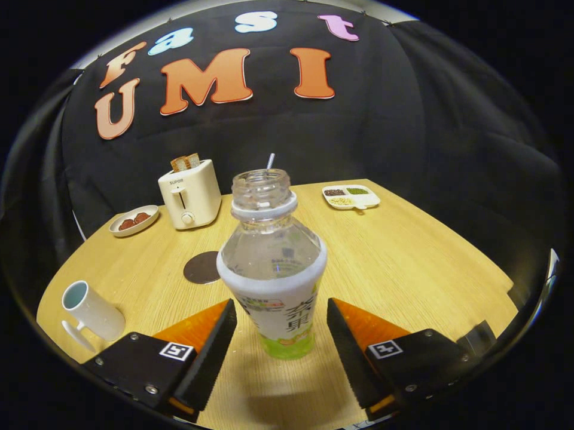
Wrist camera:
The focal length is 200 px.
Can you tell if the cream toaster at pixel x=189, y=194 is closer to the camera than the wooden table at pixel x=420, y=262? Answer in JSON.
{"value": false}
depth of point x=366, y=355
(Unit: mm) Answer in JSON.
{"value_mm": 61}
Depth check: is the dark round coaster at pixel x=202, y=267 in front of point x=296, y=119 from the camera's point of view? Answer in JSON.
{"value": true}
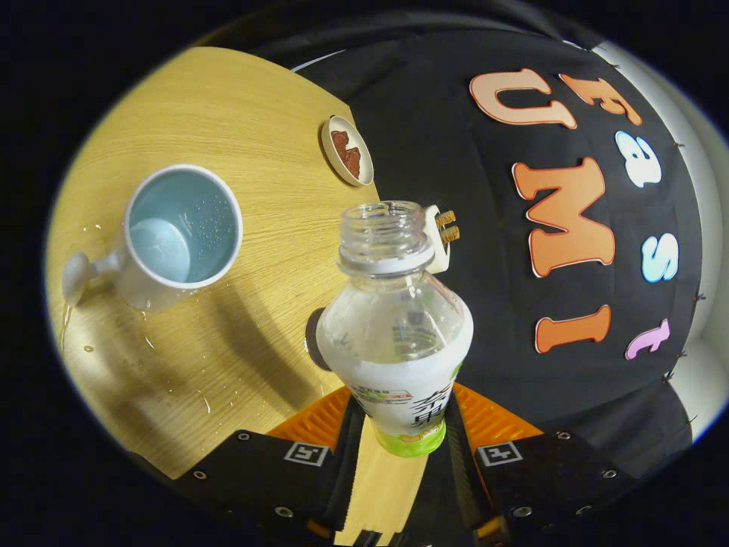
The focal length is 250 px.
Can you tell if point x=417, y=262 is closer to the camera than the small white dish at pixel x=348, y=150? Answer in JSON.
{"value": true}
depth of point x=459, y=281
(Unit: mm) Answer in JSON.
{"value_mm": 663}
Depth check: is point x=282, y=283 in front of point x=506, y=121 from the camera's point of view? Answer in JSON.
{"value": true}
